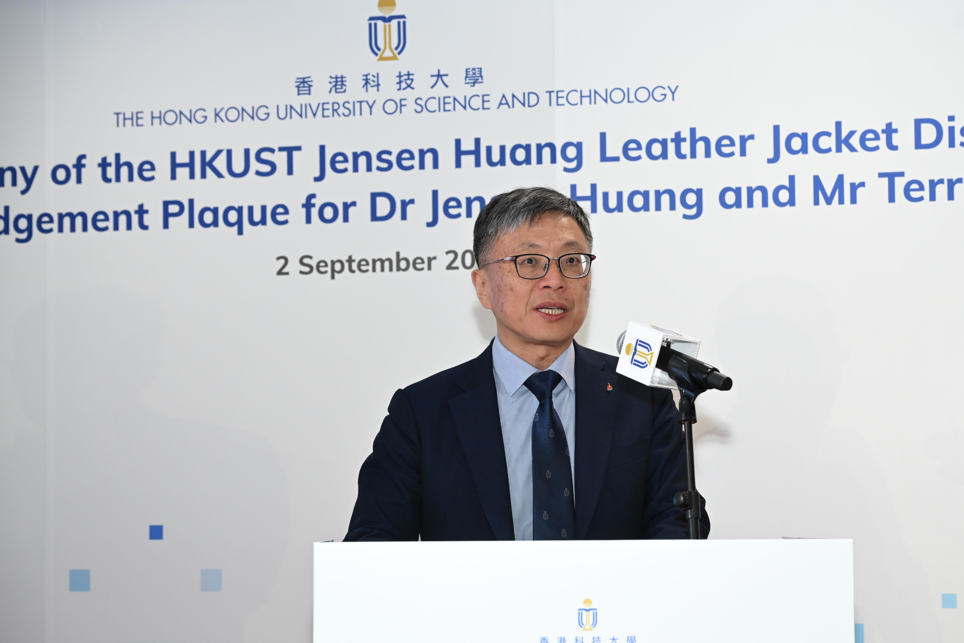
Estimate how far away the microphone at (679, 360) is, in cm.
315.0
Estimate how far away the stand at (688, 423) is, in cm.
313.4
